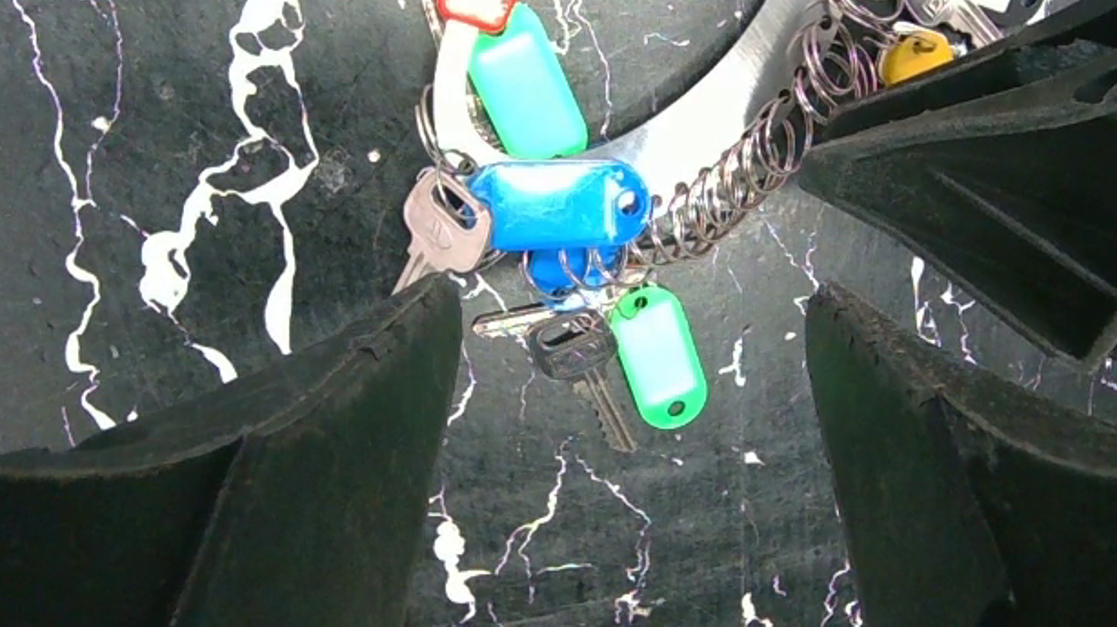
Input: what is distance between the blue key near (568, 204) and the yellow key near (915, 46)
[A] 51.8 cm
[B] 24.5 cm
[C] 11.6 cm
Output: C
Input: Whats the length of the blue key near (568, 204)
[A] 2.7 cm
[B] 4.3 cm
[C] 1.7 cm
[D] 6.9 cm
Output: B
Input: Does the green key near (648, 322) measure wider than 5 cm across?
[A] No
[B] Yes
Output: A
Input: which one closer to camera, the blue key near (568, 204) or the yellow key near (915, 46)?
[A] the blue key
[B] the yellow key
Output: A
Input: Would you mind estimating how wide the blue key near (568, 204) is?
[A] 2.2 cm
[B] 1.2 cm
Output: A
